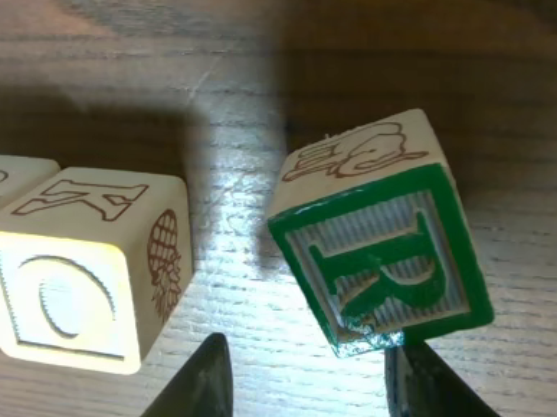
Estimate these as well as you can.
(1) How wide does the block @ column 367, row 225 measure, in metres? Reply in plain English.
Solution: Side to side, the width of the block @ column 367, row 225 is about 0.027 m.
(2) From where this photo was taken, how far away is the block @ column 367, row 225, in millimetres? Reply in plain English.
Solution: The block @ column 367, row 225 appears at a camera distance of 69 mm.
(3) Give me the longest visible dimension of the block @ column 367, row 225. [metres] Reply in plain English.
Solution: At full length, the block @ column 367, row 225 measures close to 0.039 m.
